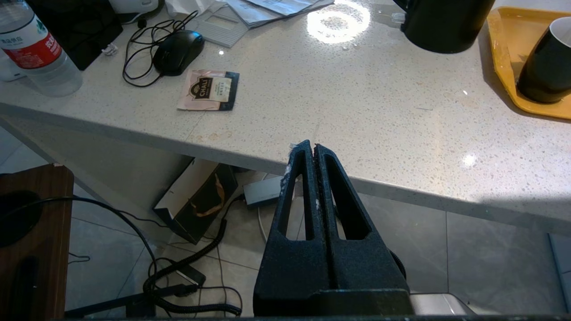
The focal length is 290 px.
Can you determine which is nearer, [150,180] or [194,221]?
[150,180]

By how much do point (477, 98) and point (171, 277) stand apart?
1135 millimetres

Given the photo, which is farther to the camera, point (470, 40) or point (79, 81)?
point (470, 40)

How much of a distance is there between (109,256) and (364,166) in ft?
3.969

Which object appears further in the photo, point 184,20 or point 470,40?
point 184,20

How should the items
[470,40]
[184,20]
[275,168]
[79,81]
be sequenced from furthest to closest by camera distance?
[184,20], [470,40], [79,81], [275,168]

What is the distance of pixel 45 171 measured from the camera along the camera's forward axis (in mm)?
476

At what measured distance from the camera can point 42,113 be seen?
1.533 feet

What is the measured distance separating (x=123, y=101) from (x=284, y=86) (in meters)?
0.264

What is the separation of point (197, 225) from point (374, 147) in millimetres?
880

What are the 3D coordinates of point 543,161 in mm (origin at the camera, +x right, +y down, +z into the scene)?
(353, -3, 400)

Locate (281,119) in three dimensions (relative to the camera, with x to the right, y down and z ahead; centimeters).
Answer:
(-0.9, -6.7, 44.4)

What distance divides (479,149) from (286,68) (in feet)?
1.074

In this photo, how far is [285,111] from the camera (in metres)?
0.454

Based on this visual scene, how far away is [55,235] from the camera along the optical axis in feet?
1.383

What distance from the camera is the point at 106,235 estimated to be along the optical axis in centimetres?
122.9

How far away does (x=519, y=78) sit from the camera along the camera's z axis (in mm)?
459

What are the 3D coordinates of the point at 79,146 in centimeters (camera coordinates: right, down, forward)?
(-49.6, -4.0, 68.5)

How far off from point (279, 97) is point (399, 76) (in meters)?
0.210

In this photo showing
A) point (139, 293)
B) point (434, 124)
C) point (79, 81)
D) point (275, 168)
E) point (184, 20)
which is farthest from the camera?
point (139, 293)

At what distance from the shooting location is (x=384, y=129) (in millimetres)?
433

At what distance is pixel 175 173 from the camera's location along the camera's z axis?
1.030 metres

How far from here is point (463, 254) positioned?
1.112 m
